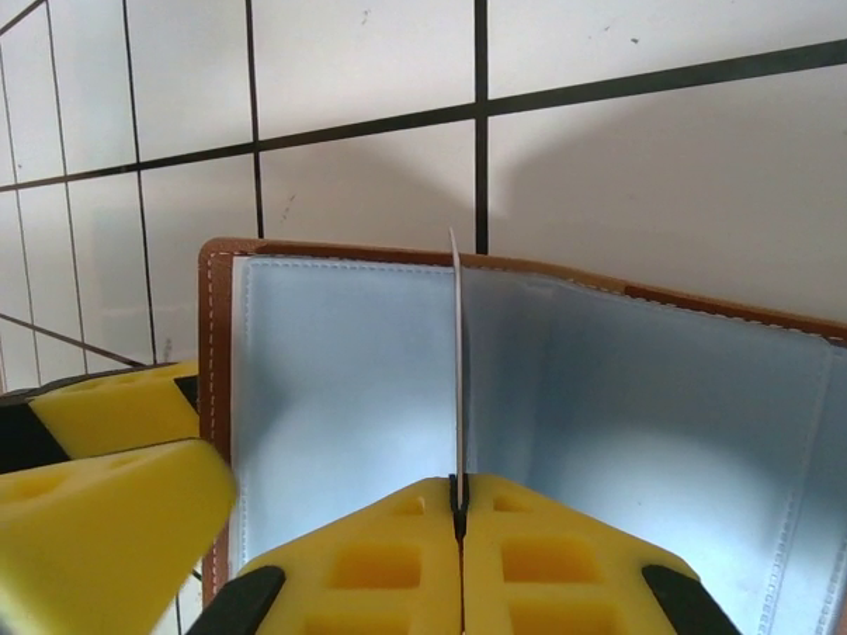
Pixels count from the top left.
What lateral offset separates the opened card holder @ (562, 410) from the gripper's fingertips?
Around 0.022 metres right.

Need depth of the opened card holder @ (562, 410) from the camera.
0.118 metres or so.

